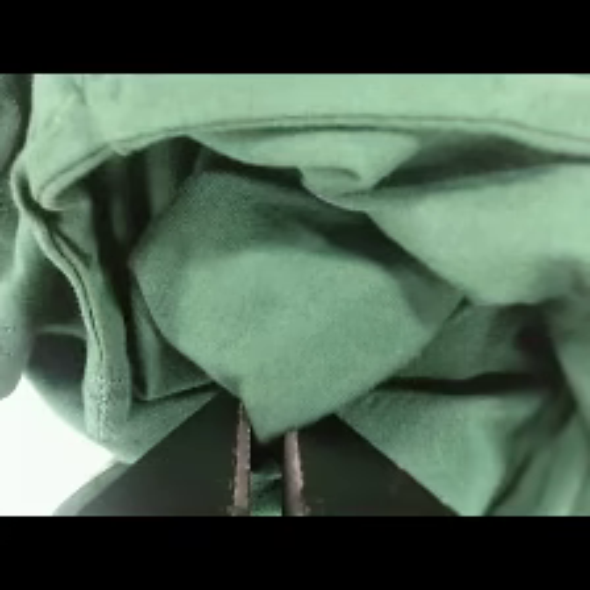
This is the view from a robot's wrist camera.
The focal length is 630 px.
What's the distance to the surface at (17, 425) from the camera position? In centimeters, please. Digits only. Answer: 19.7
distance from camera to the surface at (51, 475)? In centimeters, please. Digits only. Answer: 19.8
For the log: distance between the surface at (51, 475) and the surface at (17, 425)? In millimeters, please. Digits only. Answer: 19
